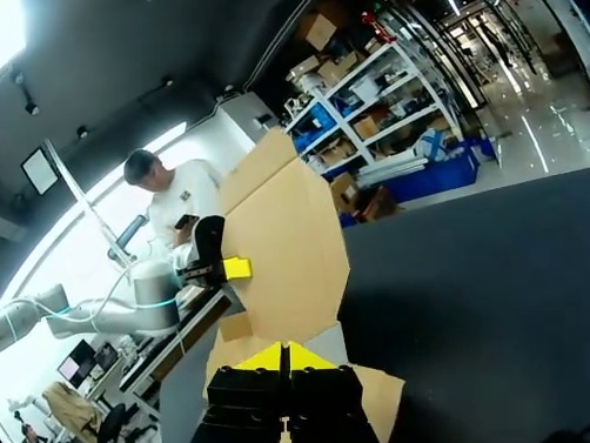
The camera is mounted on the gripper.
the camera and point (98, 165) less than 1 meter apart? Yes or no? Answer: No.
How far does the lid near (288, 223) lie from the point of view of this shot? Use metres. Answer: 0.23 meters.
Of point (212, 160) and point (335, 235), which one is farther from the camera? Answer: Point (212, 160).
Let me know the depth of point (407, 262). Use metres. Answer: 0.37 meters.
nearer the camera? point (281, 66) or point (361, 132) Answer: Point (361, 132).
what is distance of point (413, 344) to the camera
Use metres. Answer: 0.23 meters.
